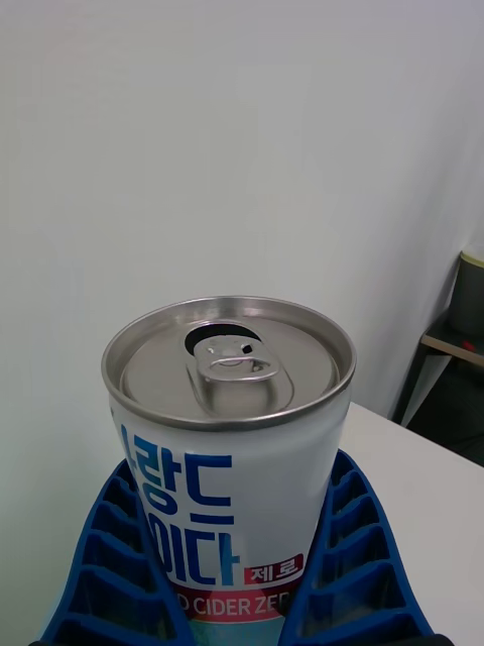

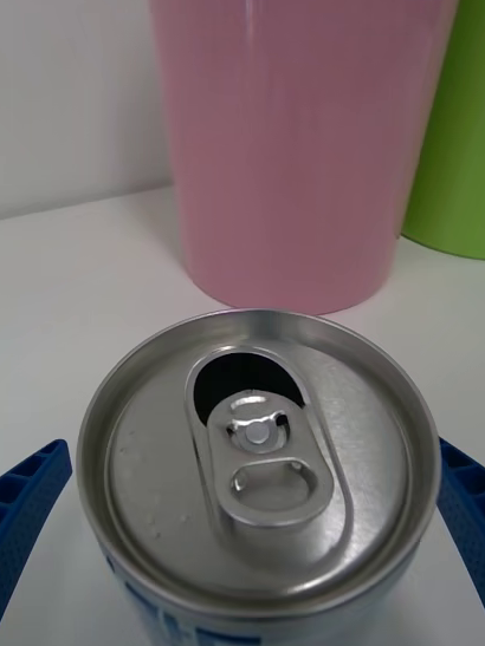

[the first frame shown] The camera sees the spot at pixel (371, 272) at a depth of 23.5 in.
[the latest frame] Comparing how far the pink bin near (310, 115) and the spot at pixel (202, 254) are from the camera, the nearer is the pink bin near (310, 115).
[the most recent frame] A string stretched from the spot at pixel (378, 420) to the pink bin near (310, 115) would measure 6.9 in.
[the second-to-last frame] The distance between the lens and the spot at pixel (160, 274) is 10.5 in.
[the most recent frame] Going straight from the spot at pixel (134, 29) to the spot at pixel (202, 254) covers 8.0 in.
